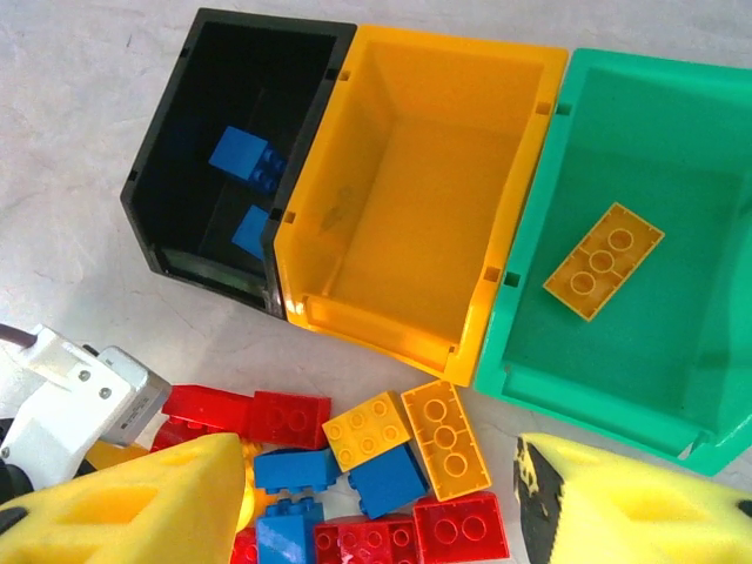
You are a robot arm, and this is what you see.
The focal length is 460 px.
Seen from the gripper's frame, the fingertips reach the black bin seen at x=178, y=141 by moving 5.3 inches left, 0.8 inches up and 10.1 inches forward.
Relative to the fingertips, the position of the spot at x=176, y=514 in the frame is lower.
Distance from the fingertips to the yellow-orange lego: 8.5 inches.
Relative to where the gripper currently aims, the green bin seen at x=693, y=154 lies 7.2 inches right and 0.9 inches up.
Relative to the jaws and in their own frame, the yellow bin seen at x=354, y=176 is 0.5 inches left, 0.1 inches up and 9.1 inches forward.
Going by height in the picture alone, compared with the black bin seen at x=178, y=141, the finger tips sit lower.
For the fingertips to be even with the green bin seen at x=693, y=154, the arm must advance 7.9 inches.
